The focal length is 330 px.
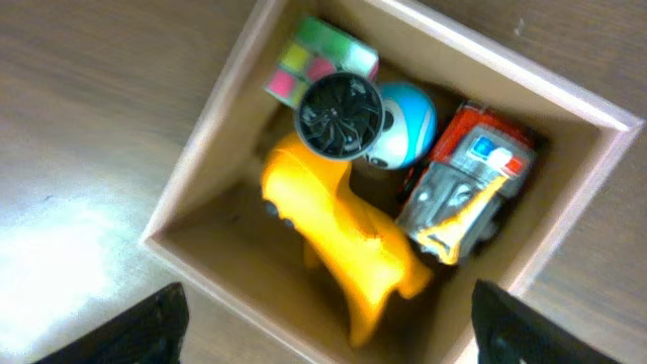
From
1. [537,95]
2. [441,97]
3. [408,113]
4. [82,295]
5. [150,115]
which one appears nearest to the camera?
[537,95]

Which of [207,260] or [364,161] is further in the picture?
[364,161]

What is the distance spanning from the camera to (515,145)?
0.587 feet

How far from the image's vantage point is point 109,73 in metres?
0.296

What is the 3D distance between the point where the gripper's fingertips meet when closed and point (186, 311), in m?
0.042

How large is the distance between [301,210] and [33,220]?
29.1cm

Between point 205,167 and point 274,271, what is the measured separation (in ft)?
0.311

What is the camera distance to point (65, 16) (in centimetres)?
30.0

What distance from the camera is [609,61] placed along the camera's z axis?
0.768 ft

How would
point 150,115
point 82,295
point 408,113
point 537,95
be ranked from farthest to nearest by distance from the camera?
point 82,295, point 150,115, point 408,113, point 537,95

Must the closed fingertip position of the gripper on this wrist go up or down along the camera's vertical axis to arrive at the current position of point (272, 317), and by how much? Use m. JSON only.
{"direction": "down", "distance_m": 0.043}

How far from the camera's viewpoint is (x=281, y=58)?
0.661 feet

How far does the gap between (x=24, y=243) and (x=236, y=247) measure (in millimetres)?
240

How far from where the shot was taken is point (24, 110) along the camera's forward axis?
31.2 centimetres

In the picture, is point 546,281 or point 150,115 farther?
point 150,115

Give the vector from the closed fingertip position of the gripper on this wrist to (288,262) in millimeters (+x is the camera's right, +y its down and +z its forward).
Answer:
(-26, 33, 177)

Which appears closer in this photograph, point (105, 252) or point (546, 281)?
point (546, 281)

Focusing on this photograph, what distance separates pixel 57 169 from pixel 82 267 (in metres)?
0.097

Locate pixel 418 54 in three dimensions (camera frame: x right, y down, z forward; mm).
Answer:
(61, -79, 204)

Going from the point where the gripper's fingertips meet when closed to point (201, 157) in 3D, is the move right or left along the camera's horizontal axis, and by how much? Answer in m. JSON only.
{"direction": "left", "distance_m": 0.067}

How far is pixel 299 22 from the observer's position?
0.651ft

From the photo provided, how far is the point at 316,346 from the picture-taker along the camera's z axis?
0.597 feet

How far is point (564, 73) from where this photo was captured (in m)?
0.239

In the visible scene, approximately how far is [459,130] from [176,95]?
0.764ft

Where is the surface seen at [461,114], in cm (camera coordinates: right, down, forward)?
(9.1, -4.3, 21.1)

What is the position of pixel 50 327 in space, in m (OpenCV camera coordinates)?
(-0.267, 0.144, 0.321)

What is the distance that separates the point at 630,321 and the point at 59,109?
0.509m
